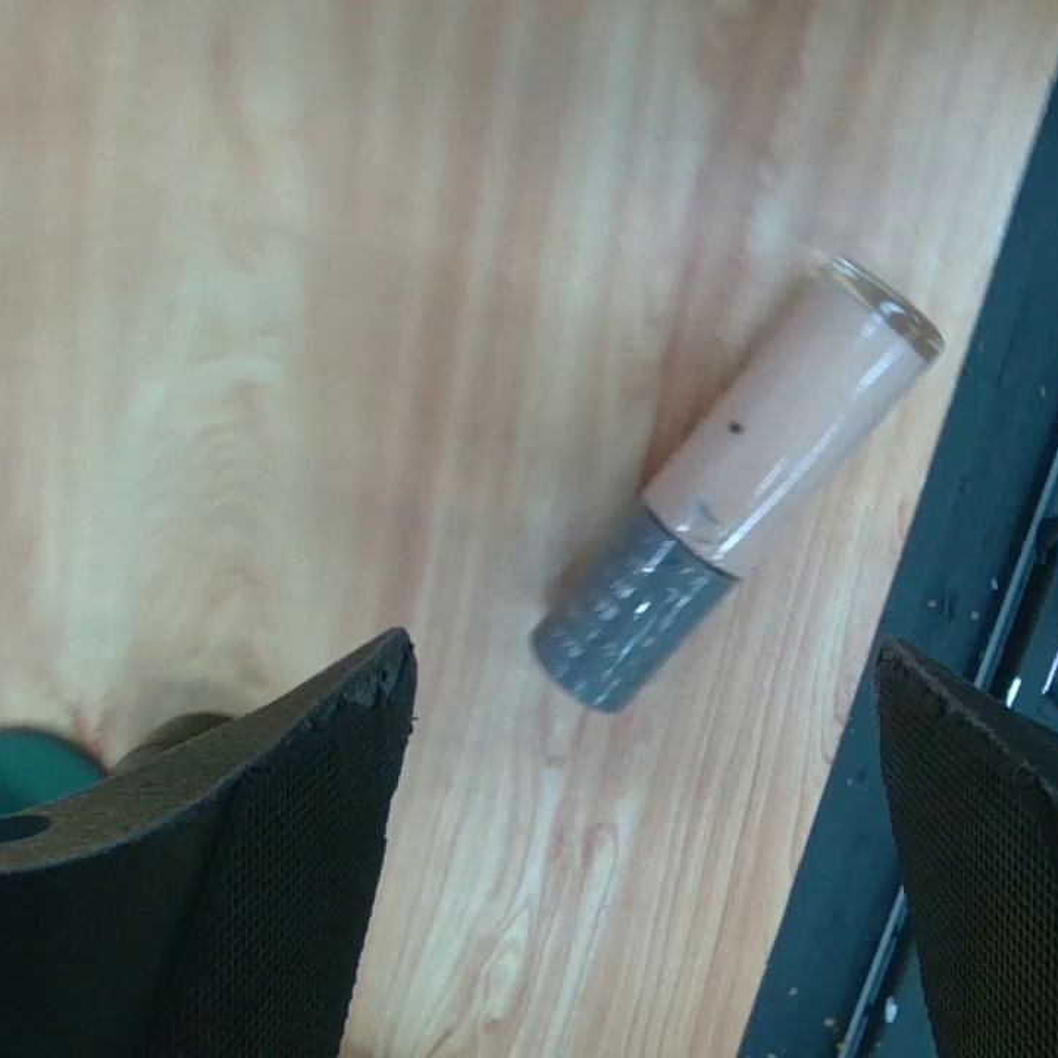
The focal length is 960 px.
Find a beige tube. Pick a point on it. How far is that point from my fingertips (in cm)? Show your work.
Where the fingertips would meet: pixel (641, 660), depth: about 14.9 cm
Beige tube: pixel (851, 343), depth: about 21.3 cm
Ahead = object depth - fingertip depth = 21.3 - 14.9 = 6.4 cm
Right of the fingertips: about 4.7 cm
Down from the fingertips: about -6.3 cm
Total distance = sqrt(ahead^2 + right^2 + down^2) = sqrt(6.4^2 + 4.7^2 + (-6.3)^2) = 10.1 cm
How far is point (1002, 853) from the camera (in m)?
0.096
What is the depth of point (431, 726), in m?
0.264
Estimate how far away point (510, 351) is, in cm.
23.7
